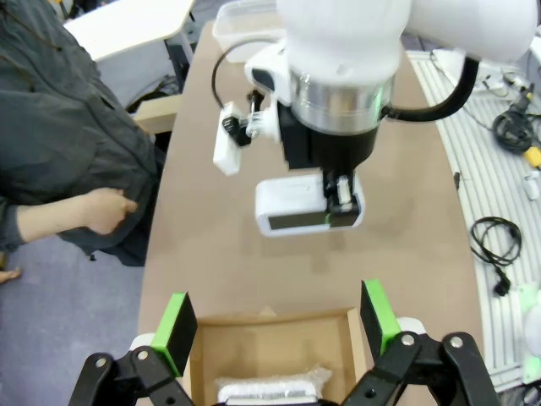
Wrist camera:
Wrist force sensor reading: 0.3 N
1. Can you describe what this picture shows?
A white robot arm holds a white object above a brown table, with an open cardboard box between two green-and-black gripper fingers and a person in dark clothing standing to the left.
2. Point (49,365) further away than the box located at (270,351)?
yes
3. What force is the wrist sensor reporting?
0.3 N
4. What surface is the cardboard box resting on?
A brown tabletop
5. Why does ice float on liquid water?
Ice floats because it is less dense than liquid water.
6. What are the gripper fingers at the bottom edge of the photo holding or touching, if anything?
They seem to be at the sides of the open cardboard box
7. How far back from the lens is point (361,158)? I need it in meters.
0.273 m
